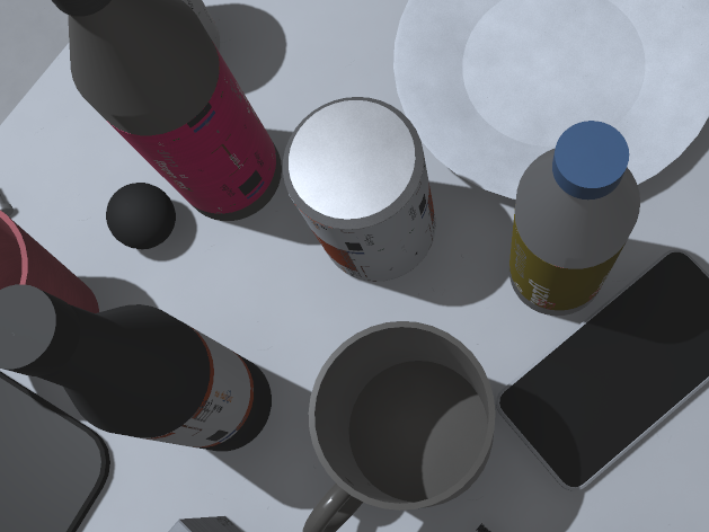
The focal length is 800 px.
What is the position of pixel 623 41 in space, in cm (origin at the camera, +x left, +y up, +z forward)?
(-17.7, 14.8, 52.2)

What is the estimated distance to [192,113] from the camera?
0.41 meters

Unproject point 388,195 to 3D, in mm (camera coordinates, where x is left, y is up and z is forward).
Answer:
(-17, 35, 404)

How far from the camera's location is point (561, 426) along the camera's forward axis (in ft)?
1.50

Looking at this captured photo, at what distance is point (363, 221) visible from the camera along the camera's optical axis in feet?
1.32

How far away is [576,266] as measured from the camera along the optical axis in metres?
0.38

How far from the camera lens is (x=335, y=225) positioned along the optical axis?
407 mm

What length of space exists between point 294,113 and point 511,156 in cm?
15.0

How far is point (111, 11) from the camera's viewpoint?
353 millimetres

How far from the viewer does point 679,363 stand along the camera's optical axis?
45.5 cm

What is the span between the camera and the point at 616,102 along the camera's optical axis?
0.51m

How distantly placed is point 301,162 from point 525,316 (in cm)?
17.1

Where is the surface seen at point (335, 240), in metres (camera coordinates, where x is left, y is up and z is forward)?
(0.010, 0.014, 0.432)

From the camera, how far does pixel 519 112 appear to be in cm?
52.0
